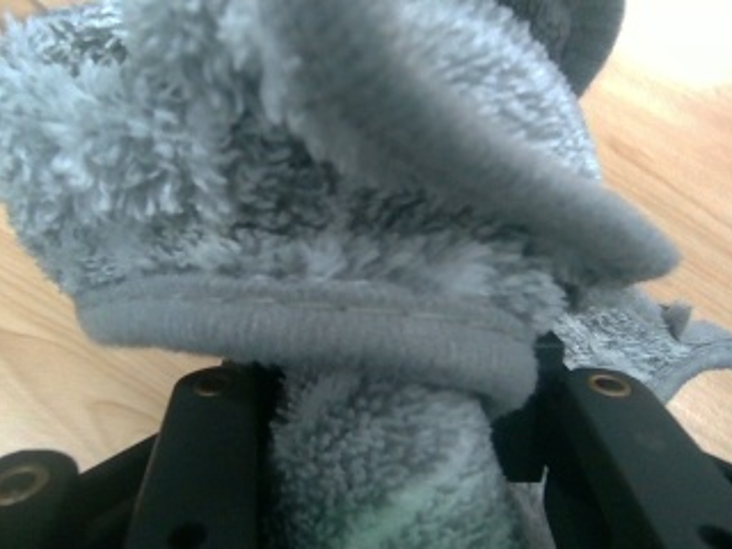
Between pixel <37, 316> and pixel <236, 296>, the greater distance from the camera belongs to pixel <37, 316>.
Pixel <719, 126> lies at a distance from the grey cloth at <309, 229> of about 26 cm.
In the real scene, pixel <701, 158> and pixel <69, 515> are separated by 28 cm, point to point.
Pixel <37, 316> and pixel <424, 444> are 20 cm apart.
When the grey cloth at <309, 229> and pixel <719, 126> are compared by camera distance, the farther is pixel <719, 126>.
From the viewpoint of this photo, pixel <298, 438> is 7 cm away.
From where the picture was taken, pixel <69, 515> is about 5 cm away.
